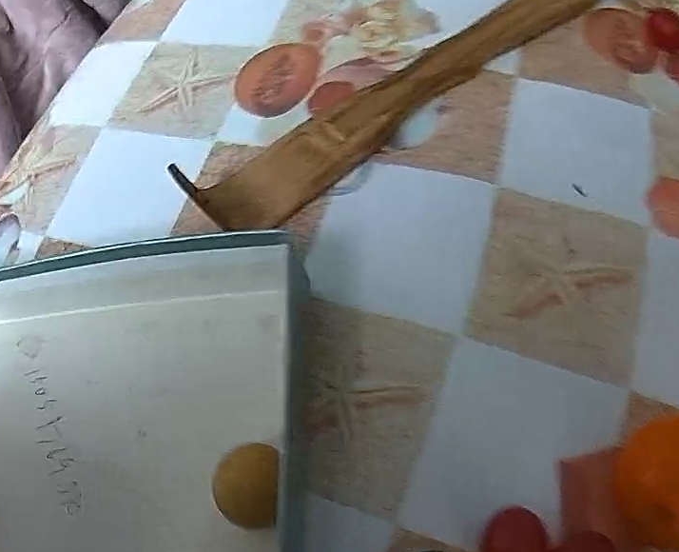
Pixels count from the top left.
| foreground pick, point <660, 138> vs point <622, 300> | point <622, 300> |
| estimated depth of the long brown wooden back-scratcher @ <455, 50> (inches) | 10 |
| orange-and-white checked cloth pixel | <549, 212> |
